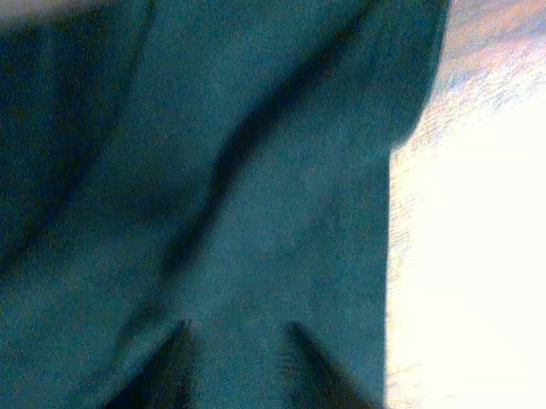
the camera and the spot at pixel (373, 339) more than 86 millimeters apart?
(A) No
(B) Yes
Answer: (B) Yes
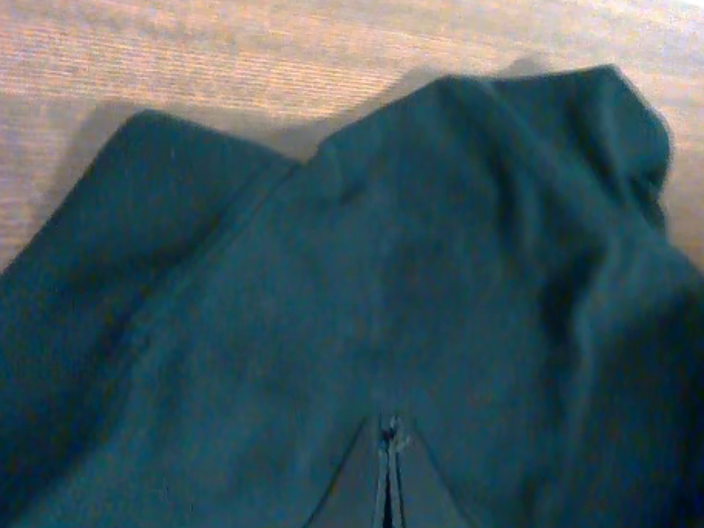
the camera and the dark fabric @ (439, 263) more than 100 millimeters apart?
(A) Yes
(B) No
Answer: (A) Yes
